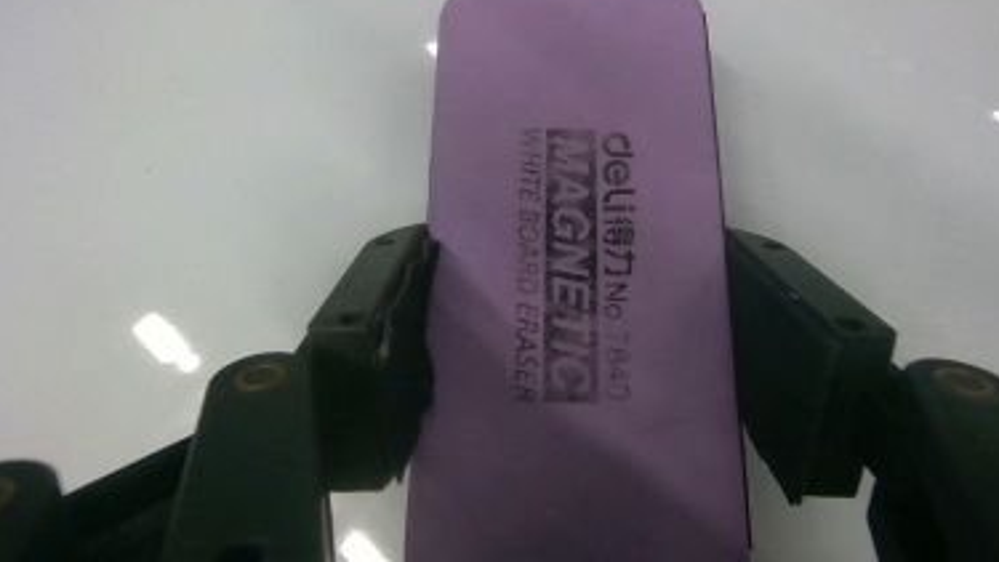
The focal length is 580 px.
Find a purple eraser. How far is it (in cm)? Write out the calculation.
Pixel: (579, 456)
Edges: (438, 270), (723, 270)
Apparent span = 723 − 438 = 285 px
True span ≈ 4.2 cm
Distance = focal length × true span / apparent span = 580 × 4.2 / 285 = 8.5 cm
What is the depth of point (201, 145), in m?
0.139
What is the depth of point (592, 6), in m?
0.095
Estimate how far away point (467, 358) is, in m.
0.083
